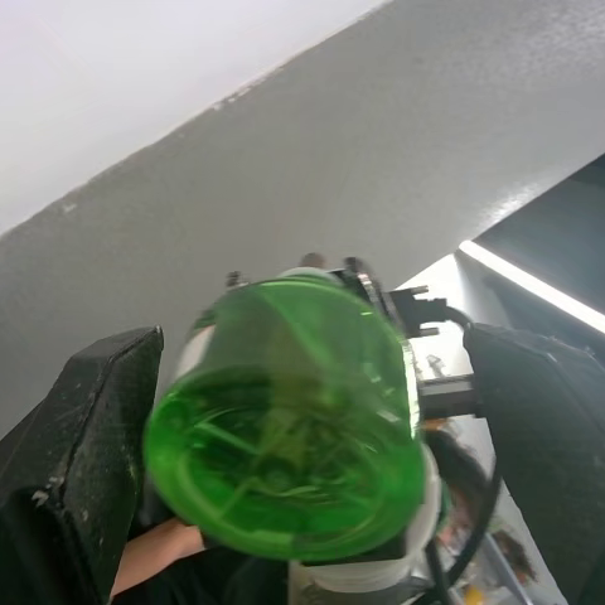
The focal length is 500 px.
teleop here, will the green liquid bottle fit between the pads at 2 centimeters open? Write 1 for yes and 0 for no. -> 0
